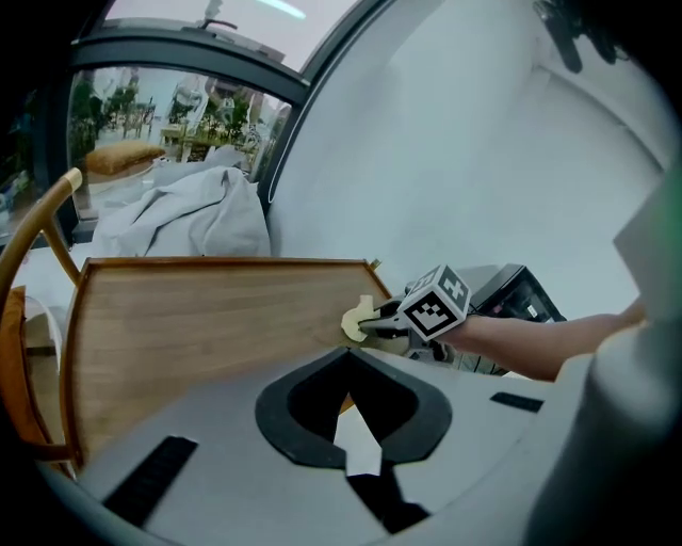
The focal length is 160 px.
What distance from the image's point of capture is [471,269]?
3.130ft

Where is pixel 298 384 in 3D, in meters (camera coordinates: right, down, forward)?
(-0.020, 0.051, 0.062)

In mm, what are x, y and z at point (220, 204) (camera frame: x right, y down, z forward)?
(-379, -207, 404)

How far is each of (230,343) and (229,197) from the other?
388mm

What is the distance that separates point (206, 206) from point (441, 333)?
65.7 cm

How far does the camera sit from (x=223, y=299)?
0.215 m

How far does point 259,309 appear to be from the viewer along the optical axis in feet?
0.790

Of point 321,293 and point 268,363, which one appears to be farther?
point 321,293

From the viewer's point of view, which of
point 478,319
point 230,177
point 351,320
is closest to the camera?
point 478,319

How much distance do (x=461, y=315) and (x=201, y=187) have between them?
72.9cm

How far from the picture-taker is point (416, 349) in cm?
22.9

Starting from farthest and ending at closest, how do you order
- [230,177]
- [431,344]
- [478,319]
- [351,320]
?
[230,177], [351,320], [431,344], [478,319]

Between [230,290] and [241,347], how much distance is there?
0.310 feet

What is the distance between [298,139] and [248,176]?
423 mm

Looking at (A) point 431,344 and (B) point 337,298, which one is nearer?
(A) point 431,344

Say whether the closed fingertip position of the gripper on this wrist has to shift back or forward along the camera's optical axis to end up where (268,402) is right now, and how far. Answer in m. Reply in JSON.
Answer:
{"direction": "back", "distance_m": 0.062}

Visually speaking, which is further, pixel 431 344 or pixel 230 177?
pixel 230 177

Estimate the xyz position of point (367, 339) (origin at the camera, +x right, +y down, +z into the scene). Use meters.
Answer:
(0.048, 0.139, 0.310)

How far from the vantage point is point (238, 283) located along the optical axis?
9.69 inches

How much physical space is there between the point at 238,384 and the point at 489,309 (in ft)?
3.165

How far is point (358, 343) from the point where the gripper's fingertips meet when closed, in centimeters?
20.7

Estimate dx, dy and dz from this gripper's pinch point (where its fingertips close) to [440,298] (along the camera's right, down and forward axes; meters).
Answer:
(0.110, -0.021, 0.067)

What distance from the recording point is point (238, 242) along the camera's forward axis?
39.9cm

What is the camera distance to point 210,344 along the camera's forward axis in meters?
0.167

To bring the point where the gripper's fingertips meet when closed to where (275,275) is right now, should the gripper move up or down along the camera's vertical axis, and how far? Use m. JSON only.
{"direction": "up", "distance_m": 0.045}

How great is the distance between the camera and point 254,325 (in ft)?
0.720

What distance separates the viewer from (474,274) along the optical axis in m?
0.946
